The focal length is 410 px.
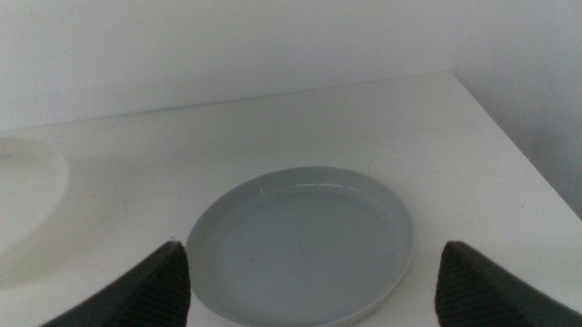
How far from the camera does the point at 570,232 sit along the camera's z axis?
0.319 metres

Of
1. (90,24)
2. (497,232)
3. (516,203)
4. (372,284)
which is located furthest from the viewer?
(90,24)

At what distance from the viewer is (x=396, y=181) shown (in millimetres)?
405

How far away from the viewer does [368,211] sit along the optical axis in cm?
36.6

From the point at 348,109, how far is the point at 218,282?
0.323 m

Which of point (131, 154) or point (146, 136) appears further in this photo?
point (146, 136)

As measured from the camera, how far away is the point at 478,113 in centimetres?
49.9

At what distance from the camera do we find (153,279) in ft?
0.305

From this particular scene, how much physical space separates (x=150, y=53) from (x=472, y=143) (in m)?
0.445

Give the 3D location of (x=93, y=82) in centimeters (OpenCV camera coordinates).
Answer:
(-28.6, -12.5, 61.6)

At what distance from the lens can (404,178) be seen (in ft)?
1.334

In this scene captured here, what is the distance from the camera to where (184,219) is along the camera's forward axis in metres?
0.400

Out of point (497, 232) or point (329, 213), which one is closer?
point (497, 232)

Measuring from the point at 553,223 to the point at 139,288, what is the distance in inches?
13.54

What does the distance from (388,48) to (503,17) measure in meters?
0.159

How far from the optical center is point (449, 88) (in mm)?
568

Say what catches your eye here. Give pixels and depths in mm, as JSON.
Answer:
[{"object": "grey bowl", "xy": [305, 244], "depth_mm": 343}]

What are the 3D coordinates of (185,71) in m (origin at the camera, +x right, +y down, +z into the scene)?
(-0.148, -0.140, 0.610)
